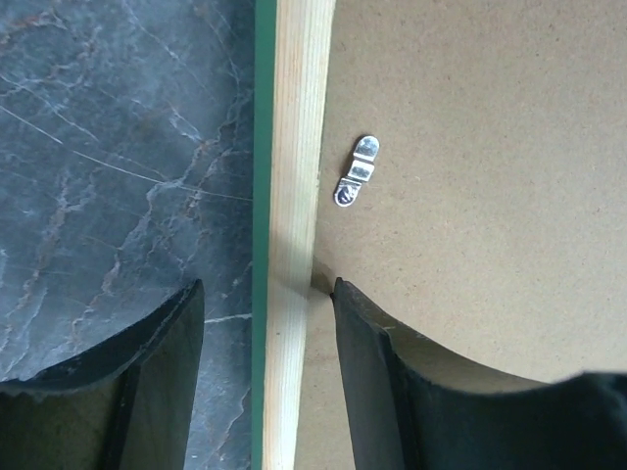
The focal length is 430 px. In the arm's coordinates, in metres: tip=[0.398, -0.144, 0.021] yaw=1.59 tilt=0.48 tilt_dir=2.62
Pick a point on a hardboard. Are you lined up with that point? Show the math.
Hardboard: at (506, 237)
Spot straight below the gripper: (269, 289)
Gap right in the picture ≈ 0.098 m
Gap up in the picture ≈ 0.007 m
Picture right, in the arm's axes = (cos(yaw), sin(yaw)) = (cos(1.59), sin(1.59)) = (-0.019, 1.000)
Picture up, in the arm's axes = (-sin(yaw), cos(yaw)) = (-1.000, -0.019)
Move = gap right * picture right + gap up * picture up = 0.098 * (-0.019, 1.000) + 0.007 * (-1.000, -0.019) = (-0.009, 0.098) m
New position = tip + move = (0.398, -0.144) + (-0.009, 0.098) = (0.389, -0.046) m
Length of the move = sqrt((-0.009)^2 + 0.098^2) = 0.098 m
Lined up (within 0.02 m)? 0.098 >= 0.02, so no
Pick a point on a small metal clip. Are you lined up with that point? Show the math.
Small metal clip: at (364, 152)
Spot straight below the gripper: (269, 289)
Gap right in the picture ≈ 0.030 m
Gap up in the picture ≈ 0.048 m
Picture right, in the arm's axes = (cos(yaw), sin(yaw)) = (cos(1.59), sin(1.59)) = (-0.019, 1.000)
Picture up, in the arm's axes = (-sin(yaw), cos(yaw)) = (-1.000, -0.019)
Move = gap right * picture right + gap up * picture up = 0.030 * (-0.019, 1.000) + 0.048 * (-1.000, -0.019) = (-0.049, 0.029) m
New position = tip + move = (0.398, -0.144) + (-0.049, 0.029) = (0.349, -0.115) m
Length of the move = sqrt((-0.049)^2 + 0.029^2) = 0.057 m
Lined up (within 0.02 m)? 0.057 >= 0.02, so no
